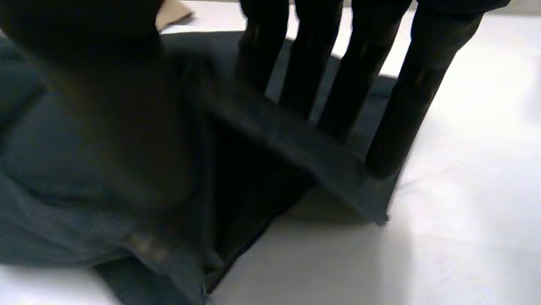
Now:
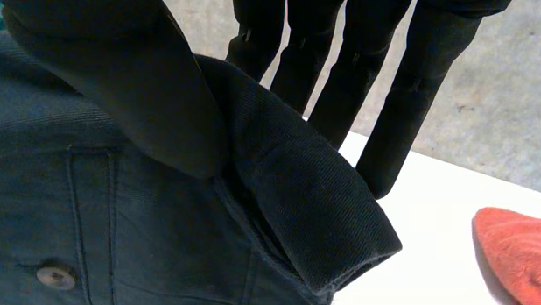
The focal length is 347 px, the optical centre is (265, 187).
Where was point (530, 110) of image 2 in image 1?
out of view
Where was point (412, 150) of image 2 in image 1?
hidden
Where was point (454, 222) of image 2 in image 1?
out of view
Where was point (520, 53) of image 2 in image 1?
out of view
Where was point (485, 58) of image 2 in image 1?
out of view
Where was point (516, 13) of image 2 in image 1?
out of view
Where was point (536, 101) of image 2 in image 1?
out of view
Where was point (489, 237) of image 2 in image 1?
out of view
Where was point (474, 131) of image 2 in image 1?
out of view
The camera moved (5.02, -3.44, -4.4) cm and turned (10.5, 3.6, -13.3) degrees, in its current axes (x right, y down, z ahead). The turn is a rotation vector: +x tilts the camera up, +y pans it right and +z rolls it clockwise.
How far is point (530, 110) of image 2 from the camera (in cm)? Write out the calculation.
Same point in image 1: out of view, so can't triangulate
Estimated depth ≈ 60.4 cm
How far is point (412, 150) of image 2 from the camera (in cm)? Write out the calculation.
Same point in image 1: hidden, so can't triangulate
Estimated depth ≈ 70.0 cm
